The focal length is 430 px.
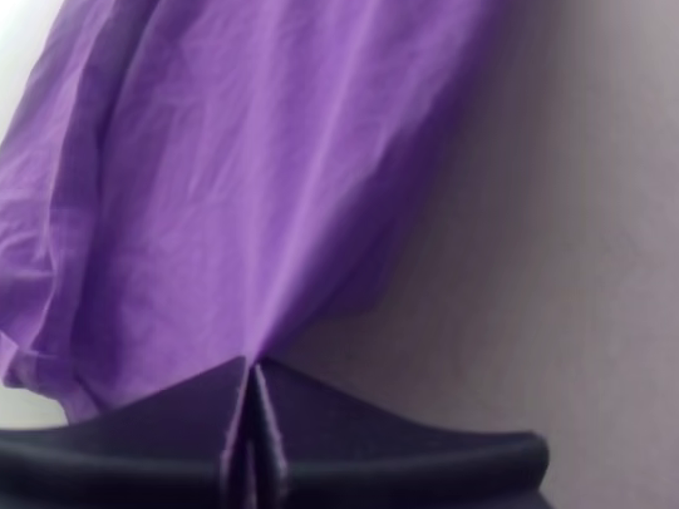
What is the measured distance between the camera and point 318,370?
0.159 meters

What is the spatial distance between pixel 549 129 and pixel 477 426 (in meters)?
0.112

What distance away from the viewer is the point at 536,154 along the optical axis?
5.92 inches

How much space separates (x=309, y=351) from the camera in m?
0.162

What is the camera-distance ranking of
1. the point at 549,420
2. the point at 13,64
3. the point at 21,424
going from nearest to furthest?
the point at 549,420 → the point at 21,424 → the point at 13,64

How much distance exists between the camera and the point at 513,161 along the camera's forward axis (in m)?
0.152

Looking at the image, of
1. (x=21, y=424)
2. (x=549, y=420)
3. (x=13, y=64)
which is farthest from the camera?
(x=13, y=64)

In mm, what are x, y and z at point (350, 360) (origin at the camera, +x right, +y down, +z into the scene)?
(5, 39, 157)

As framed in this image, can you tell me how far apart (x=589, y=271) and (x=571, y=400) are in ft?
0.151

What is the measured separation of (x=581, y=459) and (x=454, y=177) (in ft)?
0.383

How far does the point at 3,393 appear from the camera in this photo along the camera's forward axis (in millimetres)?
202

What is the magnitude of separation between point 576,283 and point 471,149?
0.063 meters

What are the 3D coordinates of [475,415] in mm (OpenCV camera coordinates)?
(51, 57, 143)

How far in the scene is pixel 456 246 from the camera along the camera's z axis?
0.154m

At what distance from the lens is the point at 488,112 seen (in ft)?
0.515

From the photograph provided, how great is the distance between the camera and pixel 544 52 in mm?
154

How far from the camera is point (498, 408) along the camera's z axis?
0.142m

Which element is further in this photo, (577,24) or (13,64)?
(13,64)

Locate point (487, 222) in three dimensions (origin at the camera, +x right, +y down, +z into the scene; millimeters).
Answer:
(55, -11, 152)

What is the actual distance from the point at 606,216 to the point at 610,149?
0.087ft

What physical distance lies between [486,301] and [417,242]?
0.033 metres

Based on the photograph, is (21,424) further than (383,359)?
Yes
